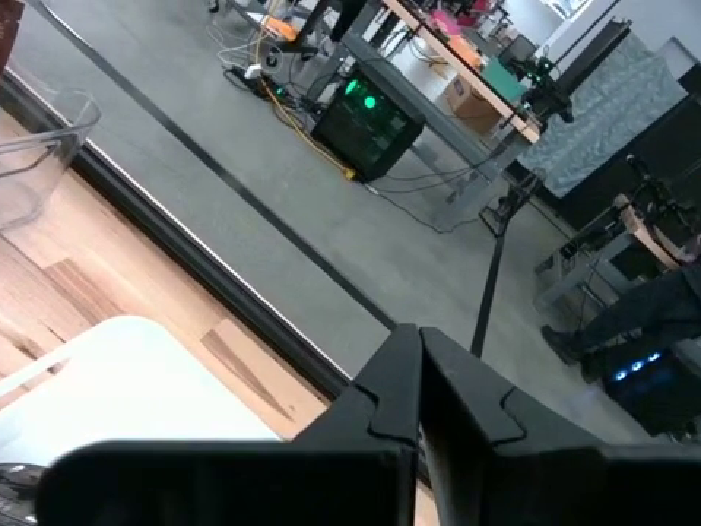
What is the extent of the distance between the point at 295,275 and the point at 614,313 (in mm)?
2177

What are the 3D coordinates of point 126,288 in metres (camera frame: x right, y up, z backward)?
(-0.184, -0.021, -0.400)

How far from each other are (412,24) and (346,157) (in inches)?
33.62

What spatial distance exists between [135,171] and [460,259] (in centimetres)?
205.0

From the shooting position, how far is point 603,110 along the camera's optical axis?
4.699 meters

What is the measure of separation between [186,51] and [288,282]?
1668 mm

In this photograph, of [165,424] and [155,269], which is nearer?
[165,424]

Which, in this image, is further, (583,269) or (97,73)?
(583,269)

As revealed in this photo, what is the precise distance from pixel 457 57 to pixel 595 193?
3054 millimetres

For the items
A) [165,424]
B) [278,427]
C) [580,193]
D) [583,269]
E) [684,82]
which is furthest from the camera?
[580,193]

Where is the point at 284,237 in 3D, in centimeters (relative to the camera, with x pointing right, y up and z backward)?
(-29.3, 11.3, -214.7)

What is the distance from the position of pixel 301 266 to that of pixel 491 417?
2.037 metres

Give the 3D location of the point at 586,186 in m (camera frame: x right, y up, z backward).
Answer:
(2.572, 0.834, -5.031)

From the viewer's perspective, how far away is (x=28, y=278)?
14.05 inches

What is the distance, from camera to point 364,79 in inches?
109.42

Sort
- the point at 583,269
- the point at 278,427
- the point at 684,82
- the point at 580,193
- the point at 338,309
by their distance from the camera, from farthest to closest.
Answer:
1. the point at 580,193
2. the point at 684,82
3. the point at 583,269
4. the point at 338,309
5. the point at 278,427

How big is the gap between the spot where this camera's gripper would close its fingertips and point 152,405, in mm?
265

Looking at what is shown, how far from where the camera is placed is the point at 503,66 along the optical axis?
2.884 metres

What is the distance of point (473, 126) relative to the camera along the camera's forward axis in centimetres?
314.1

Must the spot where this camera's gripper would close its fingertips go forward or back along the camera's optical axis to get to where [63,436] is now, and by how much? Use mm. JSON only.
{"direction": "forward", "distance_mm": 189}

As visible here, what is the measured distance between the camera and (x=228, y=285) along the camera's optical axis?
45.1 cm

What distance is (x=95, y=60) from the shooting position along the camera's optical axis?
220.2 centimetres

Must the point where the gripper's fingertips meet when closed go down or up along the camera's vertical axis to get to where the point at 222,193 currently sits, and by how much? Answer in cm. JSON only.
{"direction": "up", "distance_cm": 32.0}

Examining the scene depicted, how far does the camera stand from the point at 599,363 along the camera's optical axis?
3.152m

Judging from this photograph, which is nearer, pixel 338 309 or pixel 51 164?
pixel 51 164

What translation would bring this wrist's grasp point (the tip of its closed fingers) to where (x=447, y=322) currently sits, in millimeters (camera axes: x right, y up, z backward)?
(505, -297, -2406)

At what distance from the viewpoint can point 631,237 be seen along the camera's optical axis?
3033mm
